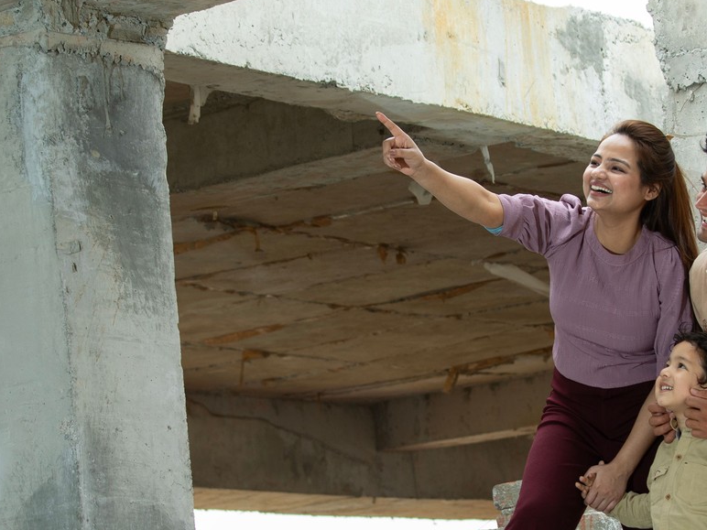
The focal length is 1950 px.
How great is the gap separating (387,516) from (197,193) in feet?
29.9

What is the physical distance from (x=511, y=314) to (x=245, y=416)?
3.04 m

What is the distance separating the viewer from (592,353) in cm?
575

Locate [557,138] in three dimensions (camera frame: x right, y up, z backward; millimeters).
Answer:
(1086, 672, -10415)

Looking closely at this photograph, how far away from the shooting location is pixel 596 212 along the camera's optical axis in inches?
224

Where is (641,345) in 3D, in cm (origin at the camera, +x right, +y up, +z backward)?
(84, -24, -569)

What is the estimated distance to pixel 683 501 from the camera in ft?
17.3

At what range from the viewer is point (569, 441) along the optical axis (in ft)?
19.0

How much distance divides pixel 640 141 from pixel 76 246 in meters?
1.76

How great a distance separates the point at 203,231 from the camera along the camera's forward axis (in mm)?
11850

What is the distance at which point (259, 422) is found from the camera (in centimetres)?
1696

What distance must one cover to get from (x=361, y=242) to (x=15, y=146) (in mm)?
6639

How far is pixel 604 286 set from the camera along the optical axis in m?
5.70

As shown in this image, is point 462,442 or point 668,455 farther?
point 462,442

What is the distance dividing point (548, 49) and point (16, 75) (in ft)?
15.6

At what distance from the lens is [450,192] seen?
5.64m

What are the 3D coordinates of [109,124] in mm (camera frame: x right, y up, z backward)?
(-778, 448, -6320)

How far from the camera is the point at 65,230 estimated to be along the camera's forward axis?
6067 millimetres

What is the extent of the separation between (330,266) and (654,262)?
757 centimetres
